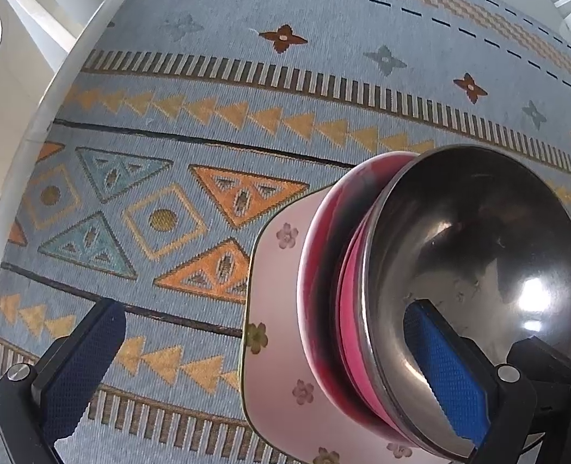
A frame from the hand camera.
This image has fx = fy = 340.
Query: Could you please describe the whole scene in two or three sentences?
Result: A shiny metal bowl is stacked with pink dishware on a flowered plate, all resting on a woven cloth with geometric patterns. Two gripper fingers with dark edges and blue pads reach in from the lower part of the view, one of them overlapping the metal bowl.
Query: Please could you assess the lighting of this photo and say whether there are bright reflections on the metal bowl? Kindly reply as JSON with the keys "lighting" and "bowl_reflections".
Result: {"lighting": "bright", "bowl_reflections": true}
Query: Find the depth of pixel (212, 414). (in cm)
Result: Approximately 18.9 cm.
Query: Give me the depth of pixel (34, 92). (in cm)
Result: Approximately 31.2 cm.
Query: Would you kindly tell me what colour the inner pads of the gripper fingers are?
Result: The inner pads are blue.
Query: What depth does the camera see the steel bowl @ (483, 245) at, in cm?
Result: Approximately 14.3 cm.
